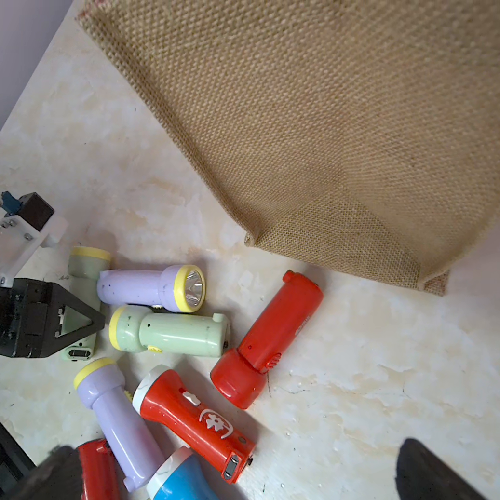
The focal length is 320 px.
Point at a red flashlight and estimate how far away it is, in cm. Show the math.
Position in the image: (165, 402)
Opposite edges: (141, 381), (248, 463)
Size in pixels = √((248 - 141)² + (463 - 381)²) = 135 px
Physical size ≈ 11.7 cm
Distance from the camera = focal length × physical size / size in pixels = 320 × 11.7 / 135 = 27.7 cm
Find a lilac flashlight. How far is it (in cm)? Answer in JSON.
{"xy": [171, 288], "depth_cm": 31.7}
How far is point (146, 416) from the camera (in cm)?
30.3
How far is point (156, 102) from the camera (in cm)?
16.6
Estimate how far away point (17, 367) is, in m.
0.421
